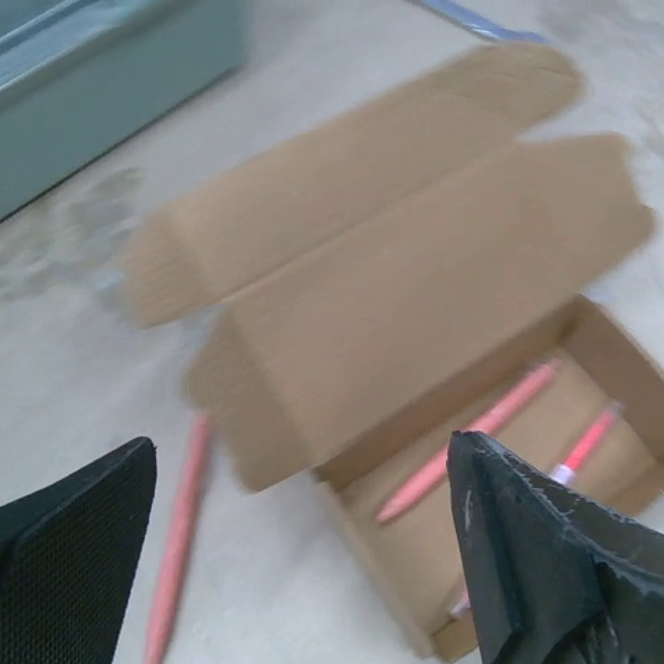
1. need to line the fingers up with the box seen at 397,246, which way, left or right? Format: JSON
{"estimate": "right"}
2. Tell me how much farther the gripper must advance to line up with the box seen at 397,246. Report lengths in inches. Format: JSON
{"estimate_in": 5.9}
